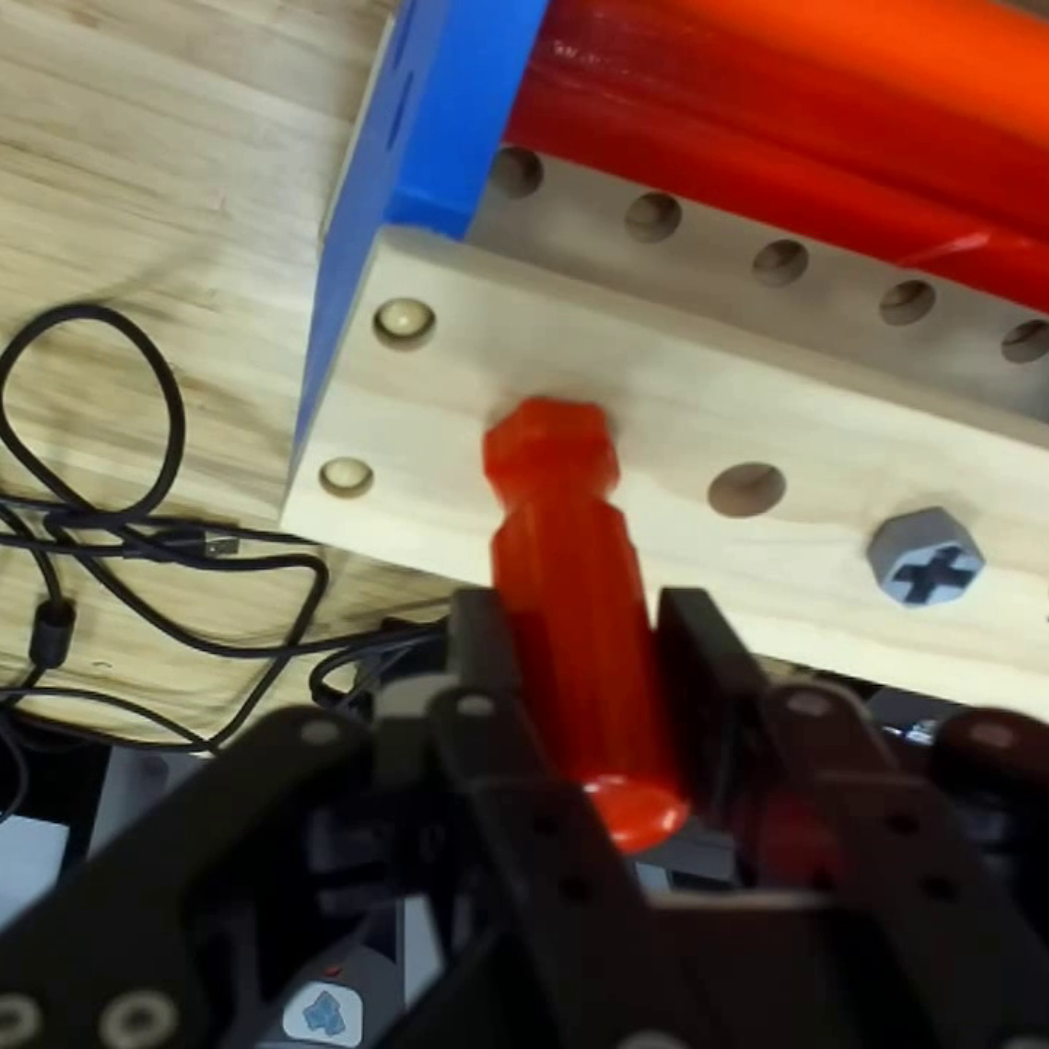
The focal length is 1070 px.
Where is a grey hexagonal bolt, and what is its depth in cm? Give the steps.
Location: (922, 551)
Edges: (911, 514), (941, 602)
Size in pixels = √((941 - 911)² + (602 - 514)²) = 93 px
Real size ≈ 2.0 cm
Distance = focal length × real size / size in pixels = 1070 × 2.0 / 93 = 23.0 cm
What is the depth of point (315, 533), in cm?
22.0
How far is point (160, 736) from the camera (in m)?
0.47
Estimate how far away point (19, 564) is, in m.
0.40
